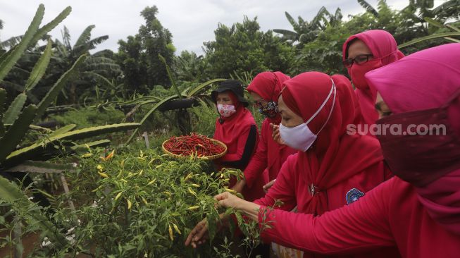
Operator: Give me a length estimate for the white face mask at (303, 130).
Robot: 0.28 m
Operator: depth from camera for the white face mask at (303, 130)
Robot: 1.22 m
